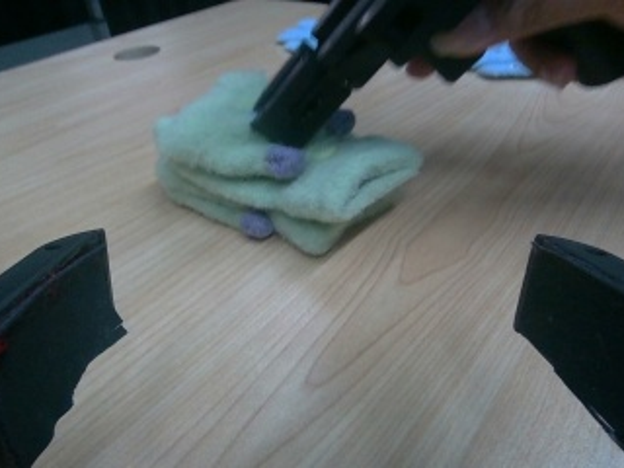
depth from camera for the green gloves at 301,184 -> 178 millimetres.
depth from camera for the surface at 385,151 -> 189 millimetres.
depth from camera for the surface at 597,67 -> 188 millimetres.
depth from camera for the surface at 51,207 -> 222 millimetres.
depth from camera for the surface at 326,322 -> 159 millimetres.
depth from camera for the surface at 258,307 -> 165 millimetres.
